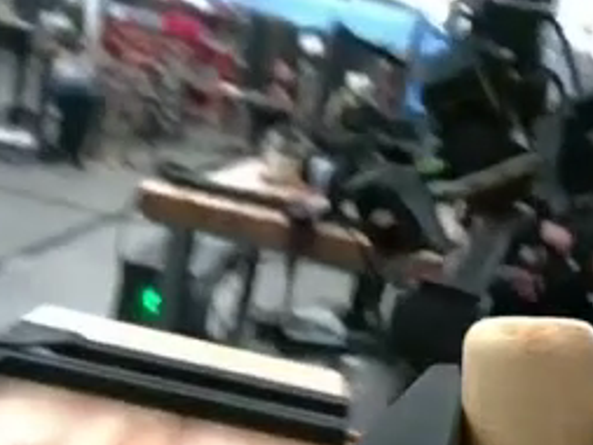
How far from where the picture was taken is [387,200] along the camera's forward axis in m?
0.514

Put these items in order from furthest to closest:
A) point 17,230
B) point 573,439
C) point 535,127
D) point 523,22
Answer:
point 17,230 → point 523,22 → point 535,127 → point 573,439

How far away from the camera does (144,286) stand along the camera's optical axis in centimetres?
237.3

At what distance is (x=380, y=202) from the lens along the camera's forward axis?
0.520 m

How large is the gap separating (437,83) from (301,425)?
1.120 feet

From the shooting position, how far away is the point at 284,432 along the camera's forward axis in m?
0.686

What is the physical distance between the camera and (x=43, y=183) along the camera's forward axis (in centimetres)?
509.5

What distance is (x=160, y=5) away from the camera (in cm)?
532.5

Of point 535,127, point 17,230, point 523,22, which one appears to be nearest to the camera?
point 535,127

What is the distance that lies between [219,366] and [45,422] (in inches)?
7.26

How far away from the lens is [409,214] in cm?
49.7

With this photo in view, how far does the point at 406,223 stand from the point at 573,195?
11.3cm

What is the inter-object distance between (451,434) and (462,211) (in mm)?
452

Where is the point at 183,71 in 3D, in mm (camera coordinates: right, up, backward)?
(-704, 990, -5354)

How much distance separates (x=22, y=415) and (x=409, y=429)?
2.007 feet

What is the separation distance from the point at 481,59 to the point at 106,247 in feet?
13.611

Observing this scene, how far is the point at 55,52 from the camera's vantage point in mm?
5452

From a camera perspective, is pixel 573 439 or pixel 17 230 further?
pixel 17 230

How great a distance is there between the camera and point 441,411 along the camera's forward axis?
0.085m

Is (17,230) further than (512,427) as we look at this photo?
Yes

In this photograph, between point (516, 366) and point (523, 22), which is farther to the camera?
point (523, 22)

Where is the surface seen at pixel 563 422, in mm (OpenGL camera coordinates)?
(30, -23, -80)

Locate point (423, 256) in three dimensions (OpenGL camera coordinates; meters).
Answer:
(0.088, -0.023, -0.519)
